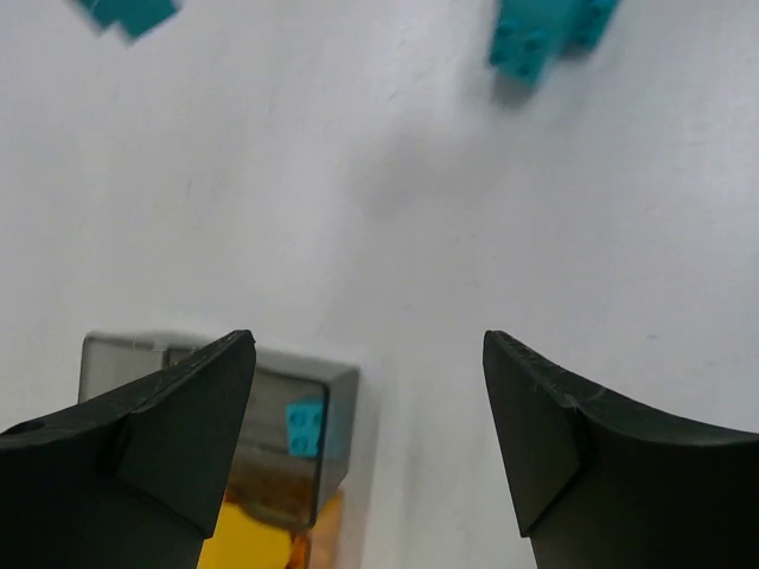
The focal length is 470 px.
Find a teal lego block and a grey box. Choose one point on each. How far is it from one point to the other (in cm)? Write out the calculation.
Teal lego block: pixel (306, 411), depth ≈ 28.6 cm
Grey box: pixel (282, 488), depth ≈ 28.4 cm
Offset across the image ≈ 5.0 cm
Depth offset = 28.6 − 28.4 = 0.2 cm
Distance = √(offset across the image² + depth offset²) = √(5.0² + 0.2²) = 5.0 cm
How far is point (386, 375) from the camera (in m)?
0.29
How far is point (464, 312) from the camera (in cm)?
28.2
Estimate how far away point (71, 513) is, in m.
0.07
